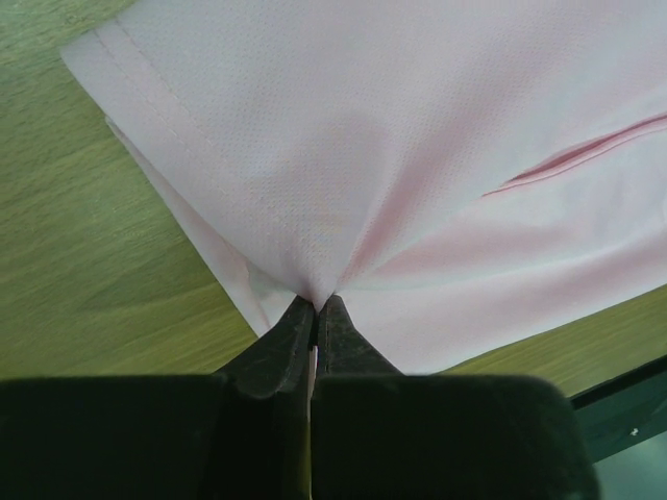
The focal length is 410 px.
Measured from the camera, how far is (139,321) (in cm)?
16.8

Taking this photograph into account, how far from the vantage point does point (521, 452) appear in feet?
0.097

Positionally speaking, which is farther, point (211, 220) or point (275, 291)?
point (275, 291)

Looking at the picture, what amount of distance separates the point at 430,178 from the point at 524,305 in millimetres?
116

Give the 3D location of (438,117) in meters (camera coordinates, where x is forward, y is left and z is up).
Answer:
(0.145, -0.036, 0.050)

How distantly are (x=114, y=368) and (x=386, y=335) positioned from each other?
0.129m

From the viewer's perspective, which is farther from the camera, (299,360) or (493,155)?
(493,155)

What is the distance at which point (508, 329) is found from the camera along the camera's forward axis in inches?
9.30

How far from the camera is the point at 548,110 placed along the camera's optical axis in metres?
0.156

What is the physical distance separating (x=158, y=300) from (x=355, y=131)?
0.103m

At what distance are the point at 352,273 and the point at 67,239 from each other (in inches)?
4.13

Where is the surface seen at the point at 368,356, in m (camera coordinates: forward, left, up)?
(0.086, -0.007, -0.021)

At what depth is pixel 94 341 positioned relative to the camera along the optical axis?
16.8 cm

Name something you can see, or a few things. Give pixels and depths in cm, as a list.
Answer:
- cloth (344,135): 14.1 cm

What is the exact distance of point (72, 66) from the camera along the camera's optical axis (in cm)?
10.8

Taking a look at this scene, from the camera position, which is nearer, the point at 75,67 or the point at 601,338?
the point at 75,67

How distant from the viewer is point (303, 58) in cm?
12.4

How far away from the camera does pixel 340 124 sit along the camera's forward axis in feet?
0.455
